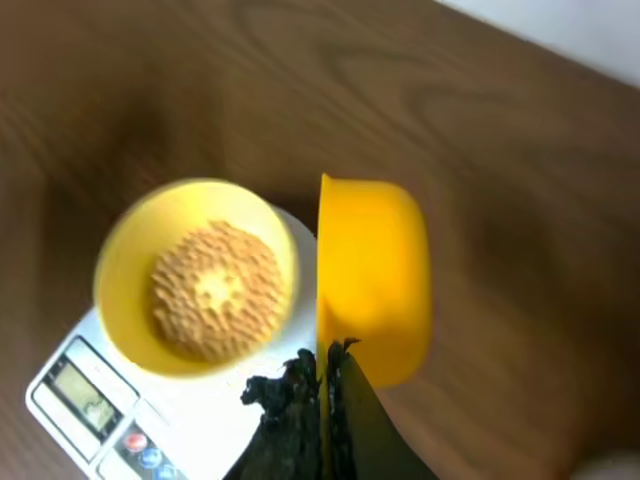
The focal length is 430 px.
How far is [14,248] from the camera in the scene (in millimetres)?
355

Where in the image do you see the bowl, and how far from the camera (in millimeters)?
[126,286], 265 millimeters

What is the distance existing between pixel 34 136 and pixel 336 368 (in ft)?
1.398

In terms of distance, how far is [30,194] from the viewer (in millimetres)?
371

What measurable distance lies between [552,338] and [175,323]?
10.04 inches

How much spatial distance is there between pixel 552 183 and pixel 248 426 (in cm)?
28.6

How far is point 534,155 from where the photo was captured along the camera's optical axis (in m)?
0.348

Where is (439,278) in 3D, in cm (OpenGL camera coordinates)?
(8.8, -2.8, -32.1)

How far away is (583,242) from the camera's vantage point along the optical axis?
0.323 meters

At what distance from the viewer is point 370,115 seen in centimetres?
37.2

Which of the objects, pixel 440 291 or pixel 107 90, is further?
pixel 107 90

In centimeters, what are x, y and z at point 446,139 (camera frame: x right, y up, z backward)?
(10.4, 8.3, -35.8)

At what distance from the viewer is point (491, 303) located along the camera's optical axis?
1.026 ft

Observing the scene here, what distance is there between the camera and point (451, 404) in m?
0.292

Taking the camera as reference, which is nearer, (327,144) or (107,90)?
(327,144)

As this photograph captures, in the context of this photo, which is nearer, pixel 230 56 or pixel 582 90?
pixel 582 90

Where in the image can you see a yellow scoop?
(374, 280)

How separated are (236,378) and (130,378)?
0.266 feet

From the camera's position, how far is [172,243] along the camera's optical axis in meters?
0.292
